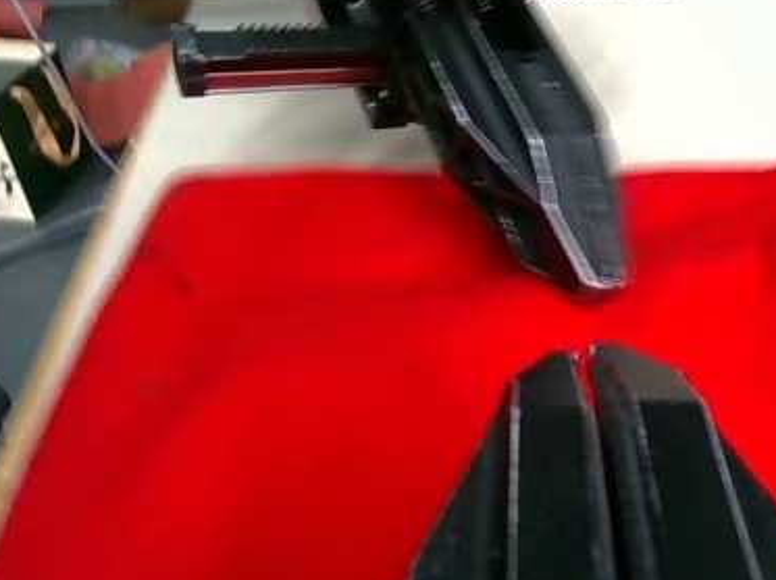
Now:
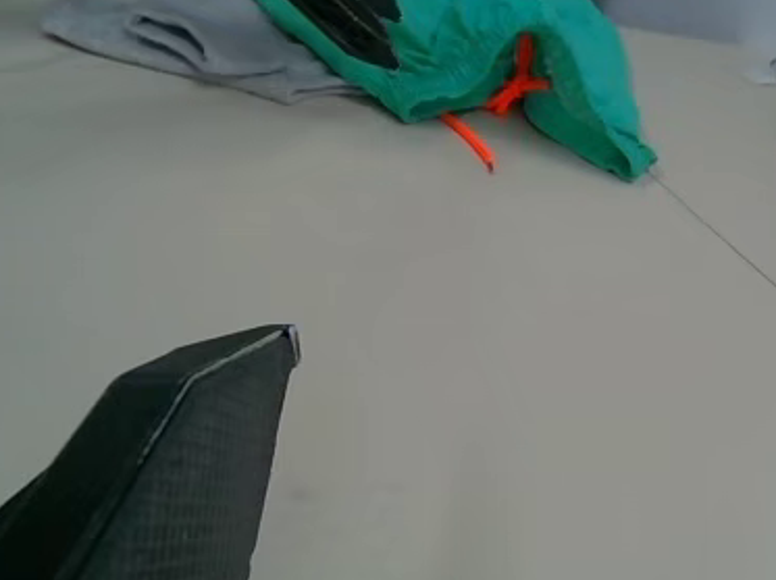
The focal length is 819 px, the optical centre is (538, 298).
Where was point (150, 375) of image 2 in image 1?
on the gripper
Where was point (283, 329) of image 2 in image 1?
on the gripper
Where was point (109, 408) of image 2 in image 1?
on the gripper
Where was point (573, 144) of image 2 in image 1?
out of view
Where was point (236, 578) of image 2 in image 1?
on the gripper
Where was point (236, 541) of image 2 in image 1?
on the gripper
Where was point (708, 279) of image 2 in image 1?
out of view
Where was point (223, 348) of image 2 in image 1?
on the gripper
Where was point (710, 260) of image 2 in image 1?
out of view
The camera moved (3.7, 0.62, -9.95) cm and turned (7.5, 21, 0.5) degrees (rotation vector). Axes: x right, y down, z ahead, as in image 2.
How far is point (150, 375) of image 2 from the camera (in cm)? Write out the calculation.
In image 1: it moves with the camera, so can't triangulate
Estimated depth ≈ 7.4 cm
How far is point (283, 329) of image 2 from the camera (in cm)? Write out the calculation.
In image 1: it moves with the camera, so can't triangulate
Estimated depth ≈ 9.9 cm
